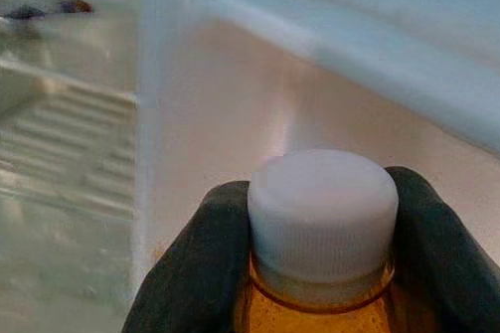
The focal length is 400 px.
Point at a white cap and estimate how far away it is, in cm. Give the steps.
Pixel: (323, 207)
Edge pixels: (250, 217), (395, 217)
Apparent size = 395 − 250 = 145 px
Actual size ≈ 2.6 cm
Distance = focal length × actual size ÷ apparent size = 400 × 2.6 ÷ 145 = 7.2 cm
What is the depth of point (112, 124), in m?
0.60
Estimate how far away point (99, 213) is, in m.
0.49
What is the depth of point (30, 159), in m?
0.50
